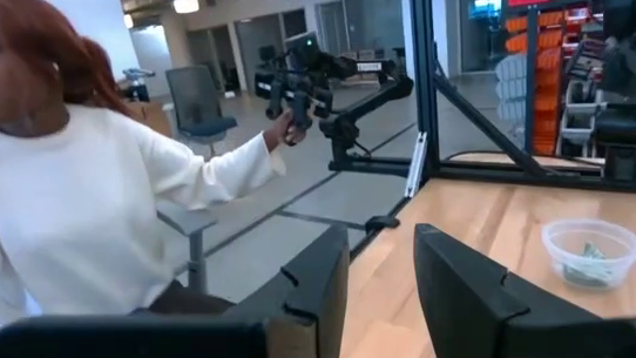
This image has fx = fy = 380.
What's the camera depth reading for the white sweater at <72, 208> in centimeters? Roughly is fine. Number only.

73

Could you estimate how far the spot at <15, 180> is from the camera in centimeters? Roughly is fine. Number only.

70

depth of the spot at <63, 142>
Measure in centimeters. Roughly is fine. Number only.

73

